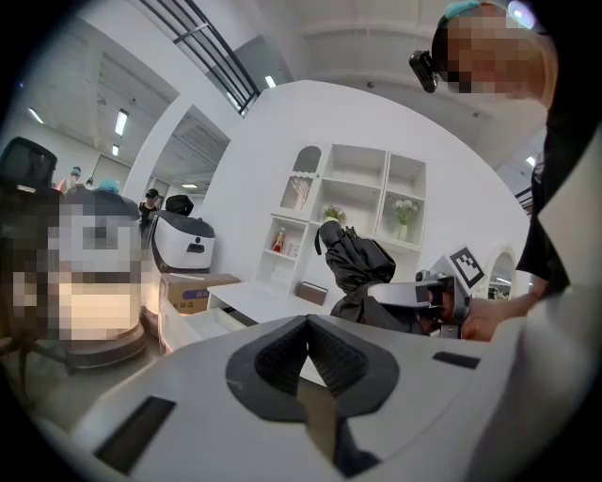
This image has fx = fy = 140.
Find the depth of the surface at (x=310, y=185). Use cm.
92.3 cm.
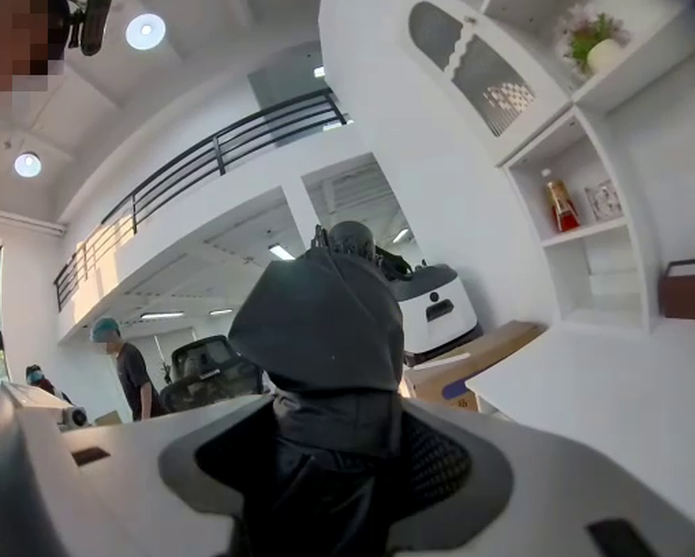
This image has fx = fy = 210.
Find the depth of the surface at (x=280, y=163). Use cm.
197.1 cm.
